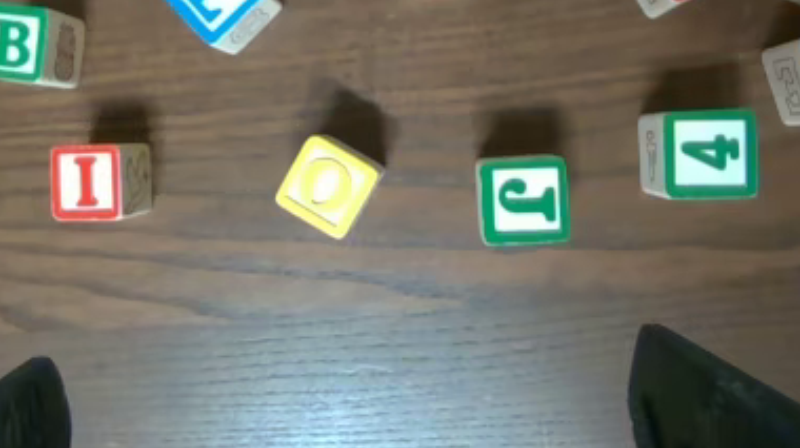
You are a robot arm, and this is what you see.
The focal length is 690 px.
(1) Coming at the green-faced cube at (x=697, y=144) from the side opposite the gripper: is that from the left or right in the image?
Solution: Right
(2) If a person looks straight into the lens, is the green-faced cube at (x=697, y=144) on their left side relative to the yellow-faced cube at (x=331, y=179)?
Solution: Yes
